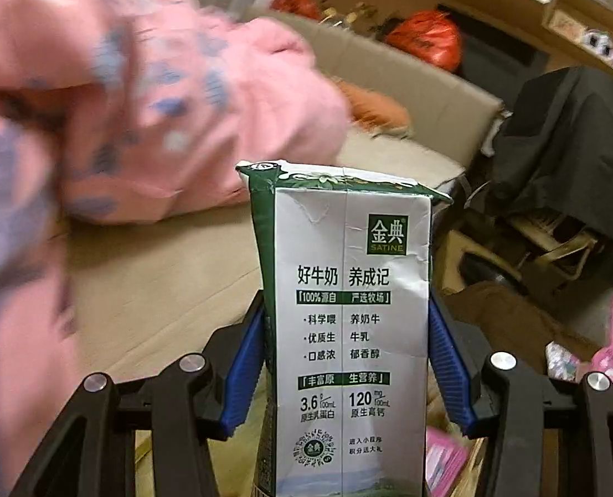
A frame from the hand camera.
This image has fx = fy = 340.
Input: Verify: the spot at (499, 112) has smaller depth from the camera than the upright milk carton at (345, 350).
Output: no
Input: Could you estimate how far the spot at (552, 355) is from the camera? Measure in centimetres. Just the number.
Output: 29.1
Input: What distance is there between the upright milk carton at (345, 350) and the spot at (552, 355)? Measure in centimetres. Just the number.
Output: 33.2
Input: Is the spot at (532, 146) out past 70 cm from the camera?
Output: yes
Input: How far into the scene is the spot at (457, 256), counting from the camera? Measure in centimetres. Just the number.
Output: 98.0
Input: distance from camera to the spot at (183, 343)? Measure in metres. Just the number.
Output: 0.196
